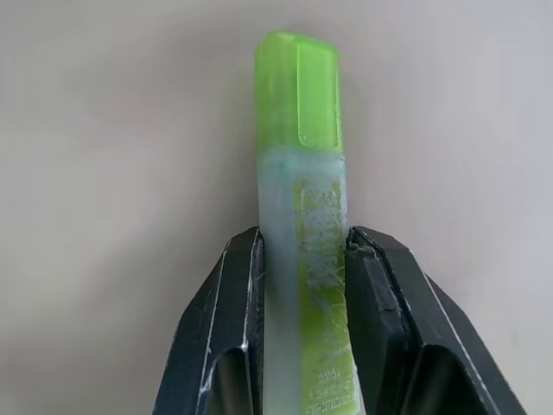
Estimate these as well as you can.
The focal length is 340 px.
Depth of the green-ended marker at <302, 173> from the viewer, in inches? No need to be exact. about 3 in
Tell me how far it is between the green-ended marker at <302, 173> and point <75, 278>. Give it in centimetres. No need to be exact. about 6 cm
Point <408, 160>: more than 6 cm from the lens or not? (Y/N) Y
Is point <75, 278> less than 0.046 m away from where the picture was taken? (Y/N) N
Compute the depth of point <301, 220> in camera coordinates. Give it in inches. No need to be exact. about 3 in
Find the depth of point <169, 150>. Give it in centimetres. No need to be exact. about 10 cm
